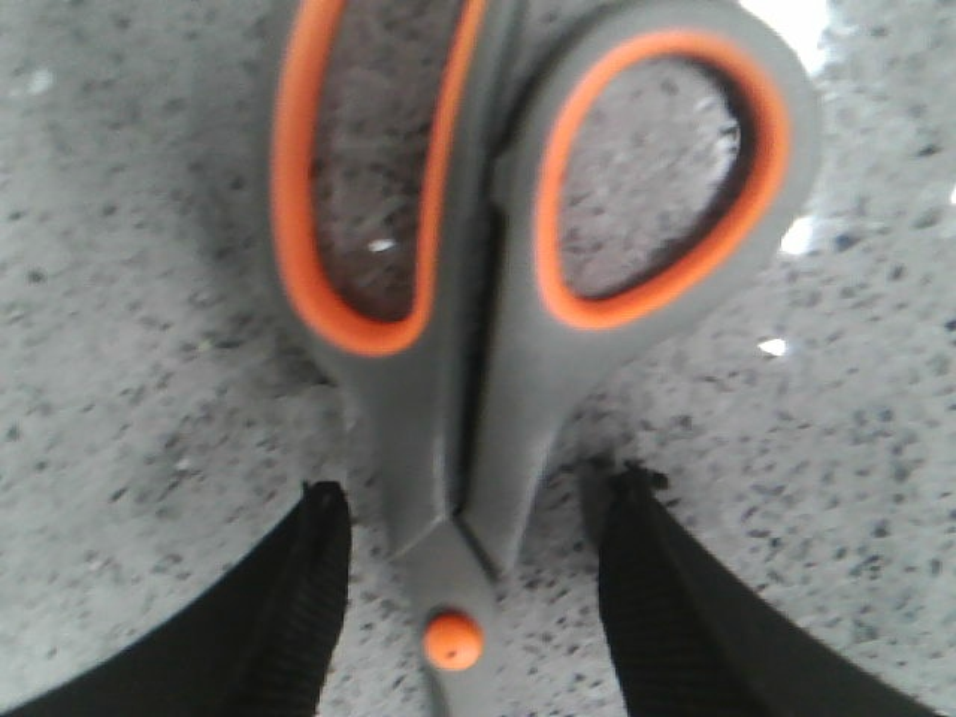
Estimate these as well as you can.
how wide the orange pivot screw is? Probably around 1.1 cm.
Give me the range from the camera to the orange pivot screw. Close to 12.9 cm.
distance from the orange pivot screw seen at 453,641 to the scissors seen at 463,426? Around 3.9 cm.
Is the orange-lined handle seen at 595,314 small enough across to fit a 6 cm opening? yes
